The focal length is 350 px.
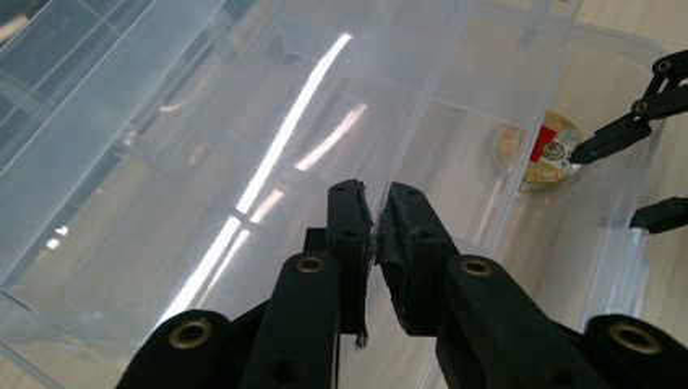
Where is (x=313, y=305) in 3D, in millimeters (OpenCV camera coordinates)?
(-5, 19, 62)

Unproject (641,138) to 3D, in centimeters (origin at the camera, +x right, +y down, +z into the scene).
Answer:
(17.7, -3.4, 20.8)

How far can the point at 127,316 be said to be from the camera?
0.862ft

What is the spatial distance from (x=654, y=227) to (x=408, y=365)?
0.596 feet

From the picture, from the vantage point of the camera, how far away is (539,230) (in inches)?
11.53

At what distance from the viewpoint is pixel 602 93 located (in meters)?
0.34

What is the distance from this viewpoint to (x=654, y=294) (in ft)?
0.86

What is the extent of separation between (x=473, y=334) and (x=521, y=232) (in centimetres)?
26.5

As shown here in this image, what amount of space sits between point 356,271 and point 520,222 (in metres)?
0.26

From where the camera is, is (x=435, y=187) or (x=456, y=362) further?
(x=435, y=187)

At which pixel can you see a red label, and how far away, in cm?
(544,149), 29.1 cm

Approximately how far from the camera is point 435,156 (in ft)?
1.03

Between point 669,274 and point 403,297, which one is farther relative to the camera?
point 669,274

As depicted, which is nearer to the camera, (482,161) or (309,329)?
(309,329)

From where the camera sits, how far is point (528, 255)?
0.940 ft

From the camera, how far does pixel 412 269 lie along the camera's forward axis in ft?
0.26

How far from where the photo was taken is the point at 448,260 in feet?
0.25

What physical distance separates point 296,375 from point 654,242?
34.2 cm
